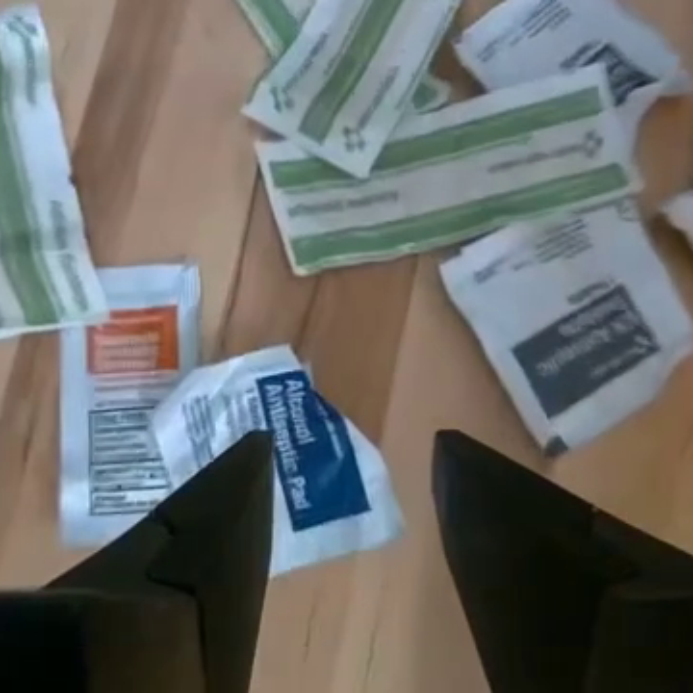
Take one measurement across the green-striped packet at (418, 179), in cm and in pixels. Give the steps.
Real span ≈ 8.9 cm
Opposite edges: (273, 213), (622, 132)
Span in the image = sqrt((622 - 273)^2 + (213 - 132)^2) = 358 px
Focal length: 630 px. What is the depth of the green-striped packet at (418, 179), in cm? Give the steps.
Distance from the camera = focal length * real span / span in the image = 630 * 8.9 / 358 = 15.7 cm
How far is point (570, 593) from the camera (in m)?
0.062
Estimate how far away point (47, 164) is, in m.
0.145
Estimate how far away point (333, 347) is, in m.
0.150
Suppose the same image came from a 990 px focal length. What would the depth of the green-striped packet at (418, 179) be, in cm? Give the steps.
Distance from the camera = focal length * real span / span in the image = 990 * 8.9 / 358 = 24.6 cm
